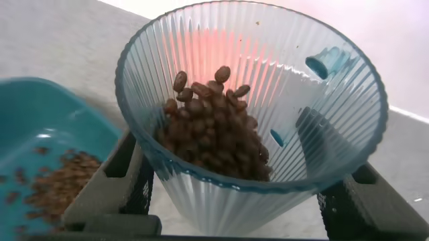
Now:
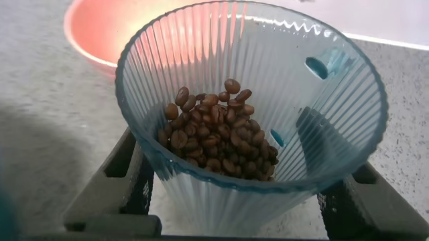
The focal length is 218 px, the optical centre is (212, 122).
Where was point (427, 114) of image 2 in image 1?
[381, 158]
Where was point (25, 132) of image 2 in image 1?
[116, 124]
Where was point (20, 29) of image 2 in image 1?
[107, 45]
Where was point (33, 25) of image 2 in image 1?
[116, 43]
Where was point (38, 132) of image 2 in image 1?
[123, 126]
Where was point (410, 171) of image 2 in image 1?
hidden
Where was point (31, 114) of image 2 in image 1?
[118, 112]
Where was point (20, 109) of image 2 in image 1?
[111, 107]
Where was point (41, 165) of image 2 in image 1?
hidden
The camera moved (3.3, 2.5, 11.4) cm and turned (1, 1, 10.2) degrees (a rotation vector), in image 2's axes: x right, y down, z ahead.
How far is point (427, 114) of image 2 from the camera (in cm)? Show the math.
In image 1: (381, 158)
Lens distortion: small
Corrected for the turn = (381, 158) rotated by (-1, -1, -10.2) degrees = (379, 132)
Disparity in x = 379 − 427 = -48 px
Pixels from centre = 379 − 212 = 167 px
Depth = (focal length × move right − pixels from centre × move ahead) / disparity = (218 × 3.3 − 167 × 11.4) / (-48) = (719.4 − 1903.8) / (-48) = -1184.4 / (-48) = 24.7 cm
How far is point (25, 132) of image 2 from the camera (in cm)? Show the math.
In image 1: (116, 124)
Lens distortion: small
Corrected for the turn = (116, 124) rotated by (-1, -1, -10.2) degrees = (114, 145)
Disparity in x = 114 − 25 = 89 px
Pixels from centre = 114 − 212 = -98 px
Depth = (focal length × move right − pixels from centre × move ahead) / disparity = (218 × 3.3 − (-98) × 11.4) / 89 = (719.4 − (-1117.2)) / 89 = 1836.6 / 89 = 20.6 cm
